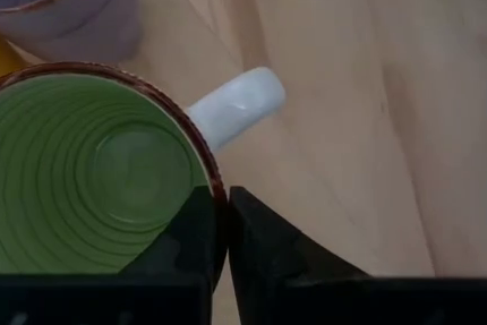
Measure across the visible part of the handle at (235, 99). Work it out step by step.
Actual size ≈ 1.9 cm
Edges: (225, 84), (252, 125)
Size in pixels = √((252 - 225)² + (125 - 84)²) = 49 px
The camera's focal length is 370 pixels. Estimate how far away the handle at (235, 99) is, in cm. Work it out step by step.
Distance from the camera = focal length × actual size / size in pixels = 370 × 1.9 / 49 = 14.3 cm
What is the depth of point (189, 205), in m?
0.091
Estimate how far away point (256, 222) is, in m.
0.080
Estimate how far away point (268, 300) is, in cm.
6.6
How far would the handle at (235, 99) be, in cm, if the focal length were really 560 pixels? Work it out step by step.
Distance from the camera = focal length × actual size / size in pixels = 560 × 1.9 / 49 = 21.7 cm
